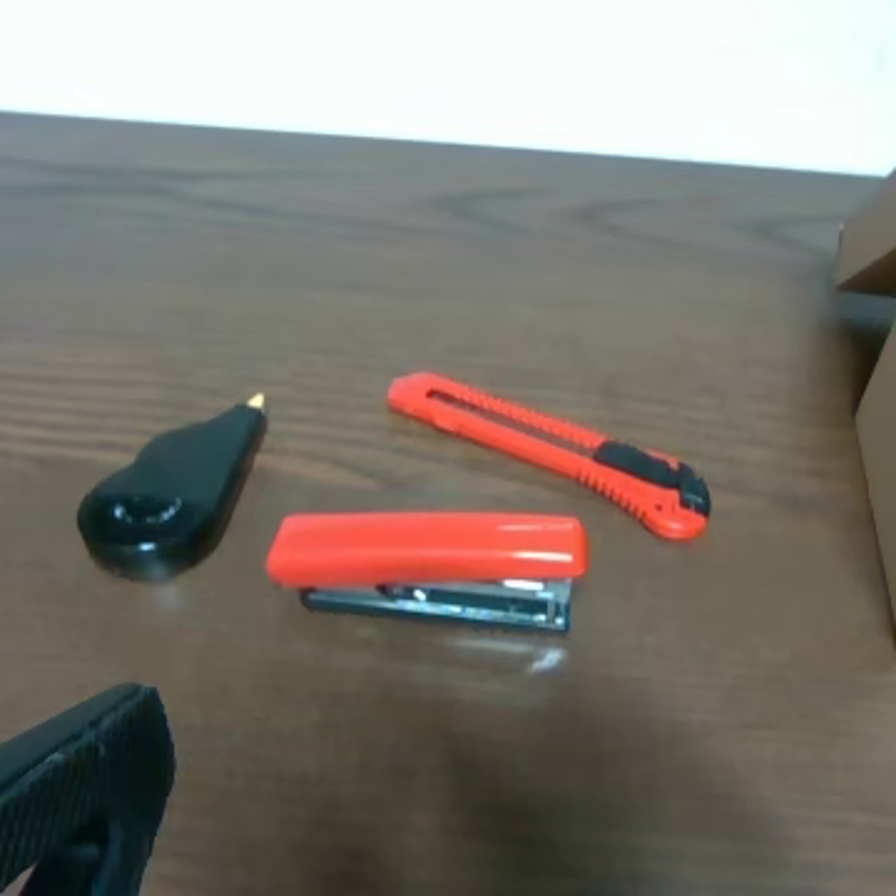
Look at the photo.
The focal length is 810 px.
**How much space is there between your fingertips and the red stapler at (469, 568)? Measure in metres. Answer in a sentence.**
The straight-line distance between the gripper tips and the red stapler at (469, 568) is 0.161 metres.

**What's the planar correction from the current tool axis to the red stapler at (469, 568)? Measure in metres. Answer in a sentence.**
Aligning the claw with the red stapler at (469, 568) in the end effector's frame takes 0.022 metres to the left and 0.073 metres down.

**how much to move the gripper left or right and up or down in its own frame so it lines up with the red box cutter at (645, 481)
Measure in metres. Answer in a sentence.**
In gripper coordinates, pointing the fingers straight at the red box cutter at (645, 481) calls for a shift of 0.042 metres to the right and 0.080 metres down.

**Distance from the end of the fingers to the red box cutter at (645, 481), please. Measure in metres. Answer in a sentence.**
From the end effector fingertips to the red box cutter at (645, 481) it is 0.230 metres.

